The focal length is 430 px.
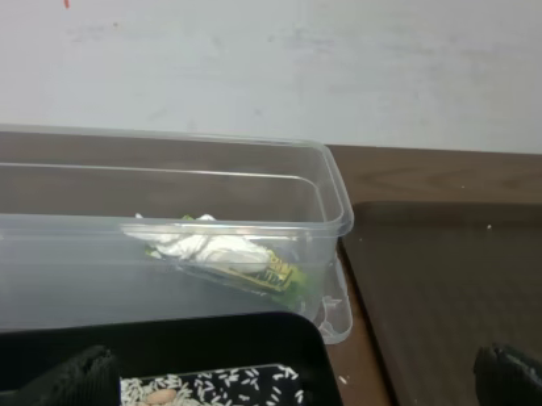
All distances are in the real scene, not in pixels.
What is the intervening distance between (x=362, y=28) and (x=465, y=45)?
14.1 cm

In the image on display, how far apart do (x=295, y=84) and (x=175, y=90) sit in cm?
15.5

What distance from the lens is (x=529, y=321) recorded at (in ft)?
1.07

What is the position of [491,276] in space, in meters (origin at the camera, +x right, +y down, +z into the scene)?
(0.199, 0.066, 0.371)

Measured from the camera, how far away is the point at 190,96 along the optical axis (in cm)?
56.9

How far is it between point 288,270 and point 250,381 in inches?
2.95

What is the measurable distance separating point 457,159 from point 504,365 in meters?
0.57

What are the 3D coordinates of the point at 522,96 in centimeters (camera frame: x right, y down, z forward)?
(35.9, -15.2, 58.9)

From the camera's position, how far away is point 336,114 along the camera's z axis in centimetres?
59.0

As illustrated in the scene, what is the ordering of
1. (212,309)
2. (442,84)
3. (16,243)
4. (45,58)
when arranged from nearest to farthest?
(16,243), (212,309), (45,58), (442,84)

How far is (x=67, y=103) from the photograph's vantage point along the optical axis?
1.857 feet

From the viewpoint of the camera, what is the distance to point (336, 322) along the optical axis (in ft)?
1.03

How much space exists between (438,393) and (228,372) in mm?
137

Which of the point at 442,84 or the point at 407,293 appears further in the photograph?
the point at 442,84

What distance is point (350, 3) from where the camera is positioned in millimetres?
520

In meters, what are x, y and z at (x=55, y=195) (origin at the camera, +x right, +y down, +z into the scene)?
(-0.183, -0.006, 0.374)

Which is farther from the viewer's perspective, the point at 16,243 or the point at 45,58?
the point at 45,58

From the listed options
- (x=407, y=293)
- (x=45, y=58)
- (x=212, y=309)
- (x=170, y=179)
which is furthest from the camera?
(x=45, y=58)

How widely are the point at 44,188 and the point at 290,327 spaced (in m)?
0.24

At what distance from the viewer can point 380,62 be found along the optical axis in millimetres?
557

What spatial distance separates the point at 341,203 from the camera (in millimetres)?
273

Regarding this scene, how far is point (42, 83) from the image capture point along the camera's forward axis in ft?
1.81

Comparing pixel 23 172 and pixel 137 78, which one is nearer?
pixel 23 172
